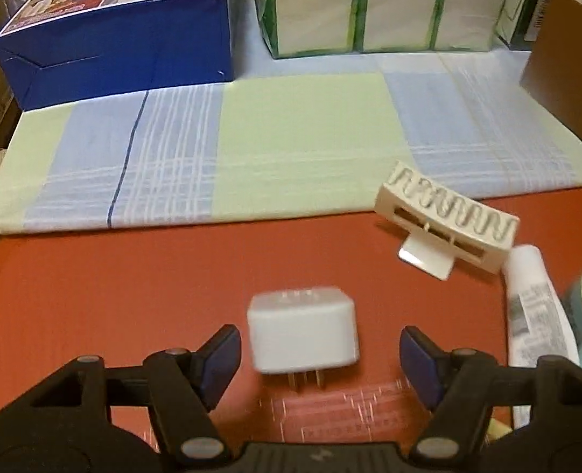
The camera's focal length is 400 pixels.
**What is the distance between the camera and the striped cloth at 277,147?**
292 millimetres, roughly.

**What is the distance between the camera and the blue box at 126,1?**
263 millimetres, roughly.

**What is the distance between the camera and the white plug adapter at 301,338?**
163 millimetres, roughly.

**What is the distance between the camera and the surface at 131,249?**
250 millimetres, roughly.

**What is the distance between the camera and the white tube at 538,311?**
192 millimetres, roughly.

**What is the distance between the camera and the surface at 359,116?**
310 millimetres, roughly.

